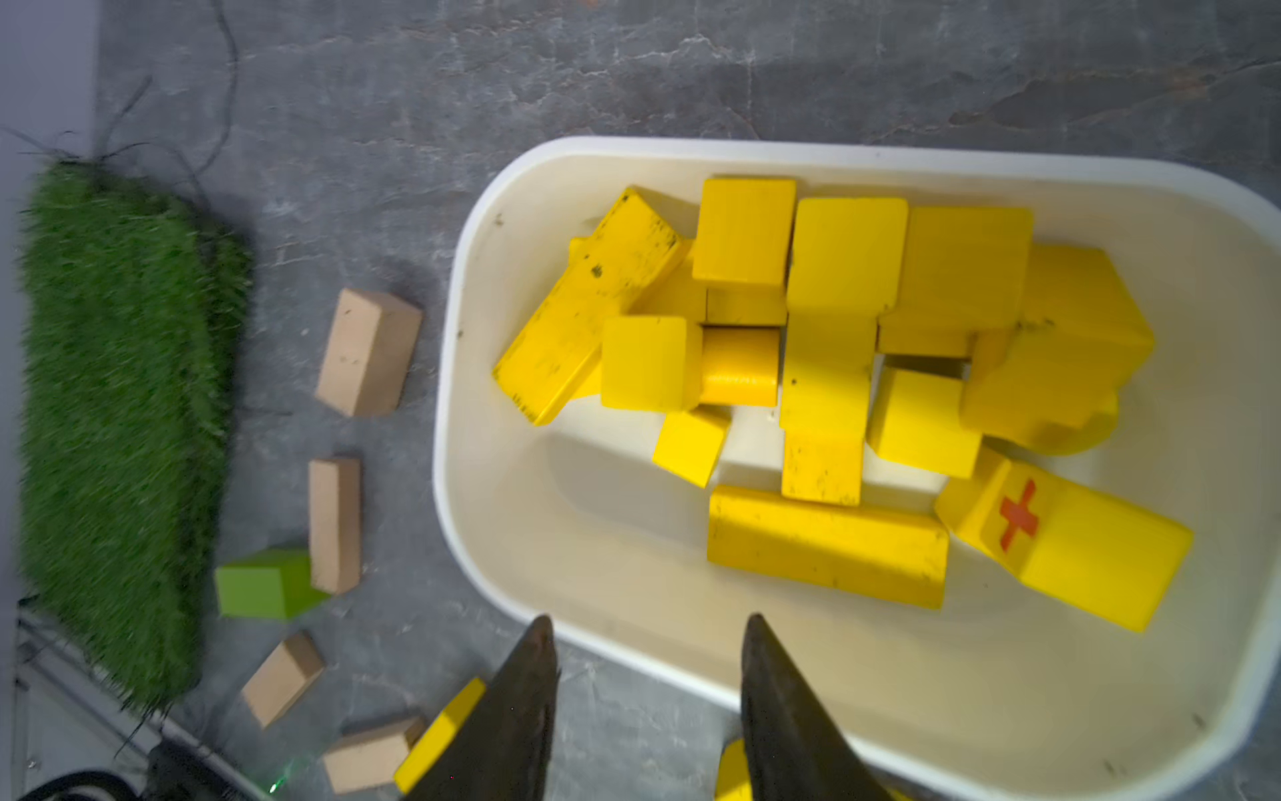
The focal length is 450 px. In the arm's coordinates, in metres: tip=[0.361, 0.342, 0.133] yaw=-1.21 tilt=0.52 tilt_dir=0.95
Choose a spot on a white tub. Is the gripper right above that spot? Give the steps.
White tub: at (998, 696)
Where the gripper would land: (716, 509)
Offset right in the image ≈ 0.097 m
Offset up in the image ≈ -0.046 m
Image right, in the arm's axes = (cos(yaw), sin(yaw)) = (cos(-1.21), sin(-1.21)) = (0.353, -0.936)
Image up, in the arm's axes = (-sin(yaw), cos(yaw)) = (0.936, 0.353)
Move = offset right × image right + offset up × image up = 0.097 × (0.353, -0.936) + (-0.046) × (0.936, 0.353) = (-0.009, -0.107) m
New position = tip + move = (0.361, 0.342) + (-0.009, -0.107) = (0.352, 0.235) m
Distance to move = √((-0.009)² + (-0.107)²) = 0.107 m
Lined up (within 0.02 m)? 0.107 ≥ 0.02, so no
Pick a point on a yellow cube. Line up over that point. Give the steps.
Yellow cube: at (749, 207)
Where the gripper would land: (716, 509)
Offset right in the image ≈ 0.016 m
Offset up in the image ≈ 0.102 m
Image right, in the arm's axes = (cos(yaw), sin(yaw)) = (cos(-1.21), sin(-1.21)) = (0.353, -0.936)
Image up, in the arm's axes = (-sin(yaw), cos(yaw)) = (0.936, 0.353)
Move = offset right × image right + offset up × image up = 0.016 × (0.353, -0.936) + 0.102 × (0.936, 0.353) = (0.101, 0.021) m
New position = tip + move = (0.361, 0.342) + (0.101, 0.021) = (0.462, 0.363) m
Distance to move = √(0.101² + 0.021²) = 0.103 m
Lined up before the move (within 0.02 m)? 0.103 ≥ 0.02, so no
